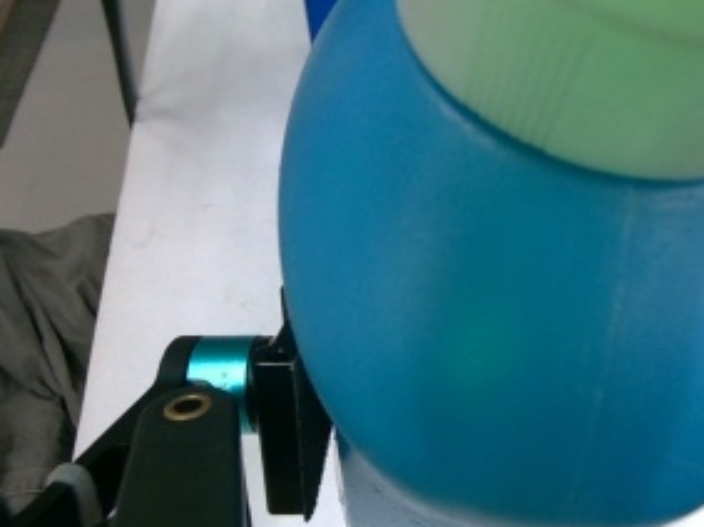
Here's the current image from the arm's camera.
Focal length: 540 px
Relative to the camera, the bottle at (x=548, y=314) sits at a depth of 42 mm.
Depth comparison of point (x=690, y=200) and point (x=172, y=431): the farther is point (x=172, y=431).
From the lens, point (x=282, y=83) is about 432 mm away.
